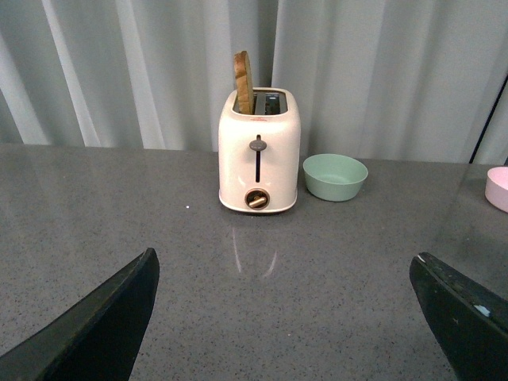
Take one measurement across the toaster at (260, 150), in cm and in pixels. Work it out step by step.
Real size ≈ 12.2 cm
Edges: (218, 150), (298, 150)
Size in the image = 298 - 218 = 80 px
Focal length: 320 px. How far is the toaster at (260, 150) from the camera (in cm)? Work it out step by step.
Distance = focal length * real size / size in the image = 320 * 12.2 / 80 = 48.8 cm
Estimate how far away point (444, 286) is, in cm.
8.3
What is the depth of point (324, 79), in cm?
66.7
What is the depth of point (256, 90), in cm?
62.3
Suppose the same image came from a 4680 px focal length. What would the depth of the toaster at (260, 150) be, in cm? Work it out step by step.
Distance = focal length * real size / size in the image = 4680 * 12.2 / 80 = 713.7 cm
